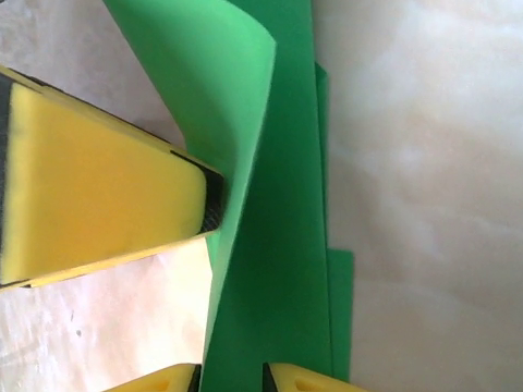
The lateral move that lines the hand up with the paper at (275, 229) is 0.9 centimetres right.
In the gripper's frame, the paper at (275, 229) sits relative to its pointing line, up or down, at 3.0 centimetres up.
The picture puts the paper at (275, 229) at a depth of 9.5 centimetres.
